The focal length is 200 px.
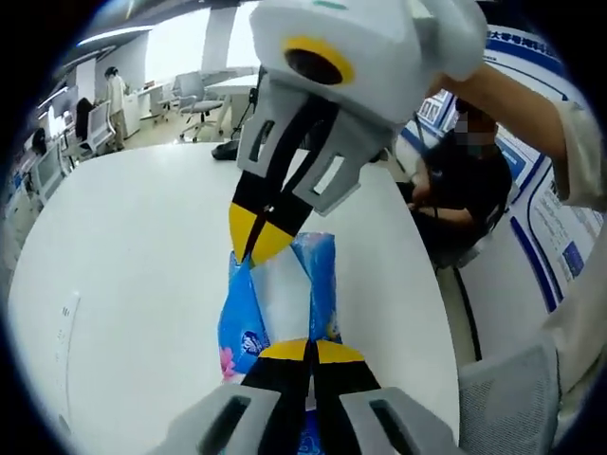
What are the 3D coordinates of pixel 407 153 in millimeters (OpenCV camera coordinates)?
(1178, -1181, 2101)

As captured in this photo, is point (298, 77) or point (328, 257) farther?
point (328, 257)

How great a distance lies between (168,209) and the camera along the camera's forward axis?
0.863 ft

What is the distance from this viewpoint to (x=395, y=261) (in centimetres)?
29.4

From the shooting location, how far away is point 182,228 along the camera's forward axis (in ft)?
0.811

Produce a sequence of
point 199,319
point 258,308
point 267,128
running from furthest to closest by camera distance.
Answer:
point 199,319 → point 258,308 → point 267,128

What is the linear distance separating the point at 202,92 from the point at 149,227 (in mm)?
2564

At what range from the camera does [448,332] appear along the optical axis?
231 mm

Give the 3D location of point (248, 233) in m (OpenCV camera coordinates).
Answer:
(-0.042, -0.009, 0.127)

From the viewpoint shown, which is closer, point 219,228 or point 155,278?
point 155,278

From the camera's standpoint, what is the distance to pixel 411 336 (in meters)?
0.220

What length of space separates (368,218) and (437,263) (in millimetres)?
723

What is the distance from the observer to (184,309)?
0.183 metres

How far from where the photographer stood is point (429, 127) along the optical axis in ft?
5.605

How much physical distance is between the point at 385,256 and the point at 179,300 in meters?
0.291

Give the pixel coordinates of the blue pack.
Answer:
(275,302)

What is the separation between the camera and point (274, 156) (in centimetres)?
10.5

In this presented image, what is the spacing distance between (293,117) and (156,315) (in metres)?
0.238
